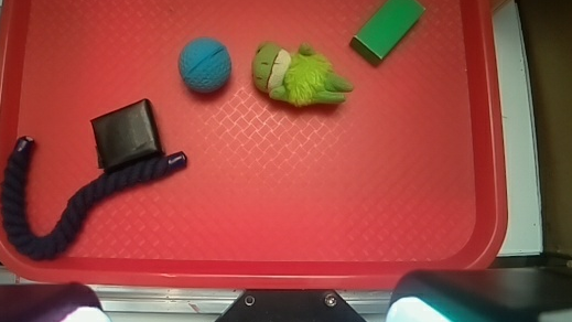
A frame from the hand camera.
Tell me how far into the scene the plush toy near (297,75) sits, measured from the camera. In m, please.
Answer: Somewhere near 0.279 m.
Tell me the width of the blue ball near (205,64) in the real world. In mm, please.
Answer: I'd say 40 mm.
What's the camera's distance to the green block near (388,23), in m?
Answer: Its depth is about 0.298 m.
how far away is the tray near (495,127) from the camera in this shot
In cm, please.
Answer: 28.5 cm from the camera.
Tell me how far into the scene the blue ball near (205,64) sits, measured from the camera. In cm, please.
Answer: Looks like 27.9 cm.
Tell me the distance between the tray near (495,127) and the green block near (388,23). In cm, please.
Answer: About 12.2 cm apart.
